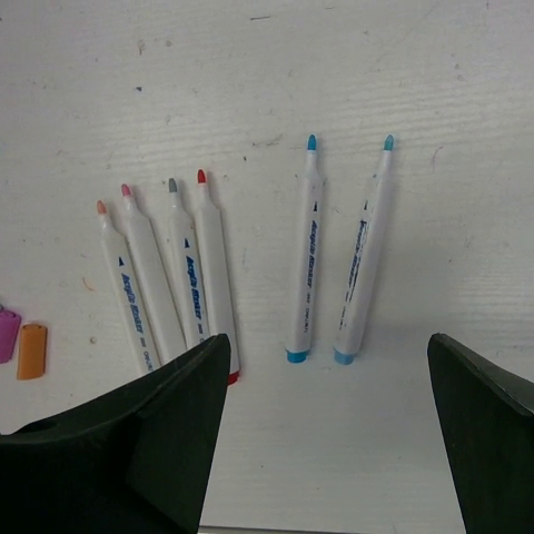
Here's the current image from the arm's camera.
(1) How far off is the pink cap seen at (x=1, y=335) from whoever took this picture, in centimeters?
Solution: 24.7 centimeters
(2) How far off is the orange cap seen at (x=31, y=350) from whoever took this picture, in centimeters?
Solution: 24.6 centimeters
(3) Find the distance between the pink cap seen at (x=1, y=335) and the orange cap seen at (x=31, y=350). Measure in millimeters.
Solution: 20 millimeters
